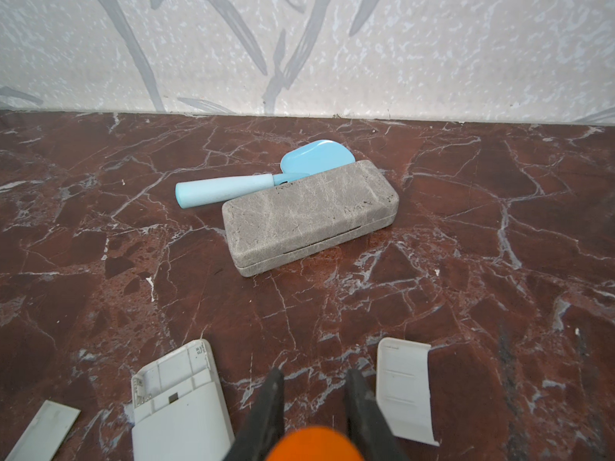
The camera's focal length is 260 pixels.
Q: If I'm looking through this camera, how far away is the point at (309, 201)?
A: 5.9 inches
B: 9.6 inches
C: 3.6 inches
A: B
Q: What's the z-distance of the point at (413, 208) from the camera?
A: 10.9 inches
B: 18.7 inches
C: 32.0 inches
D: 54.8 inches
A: A
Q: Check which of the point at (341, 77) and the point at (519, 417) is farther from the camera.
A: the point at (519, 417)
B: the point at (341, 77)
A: B
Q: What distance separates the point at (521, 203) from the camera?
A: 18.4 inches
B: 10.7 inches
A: B
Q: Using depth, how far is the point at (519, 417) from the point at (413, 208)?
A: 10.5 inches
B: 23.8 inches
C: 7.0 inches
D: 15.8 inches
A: C
